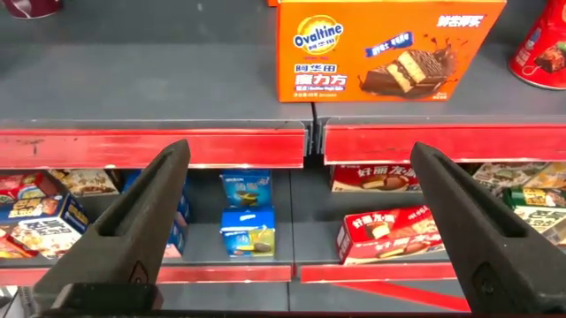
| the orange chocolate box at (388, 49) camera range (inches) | 10 |
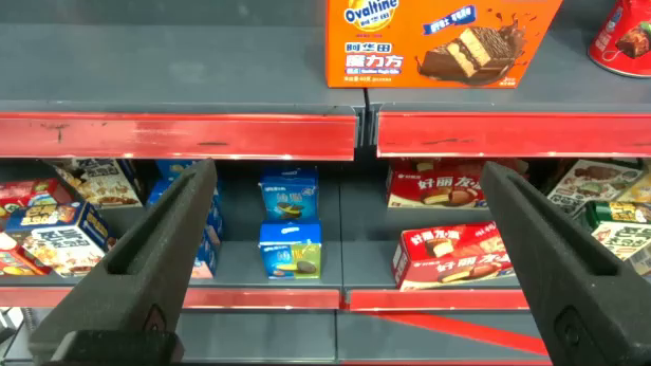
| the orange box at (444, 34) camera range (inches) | 11 |
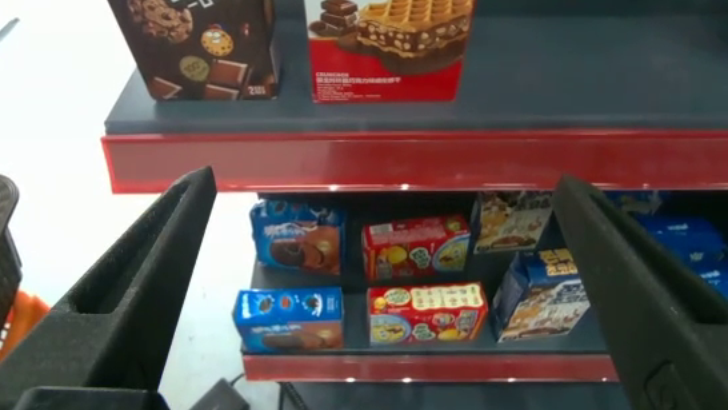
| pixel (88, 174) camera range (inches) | 50 |
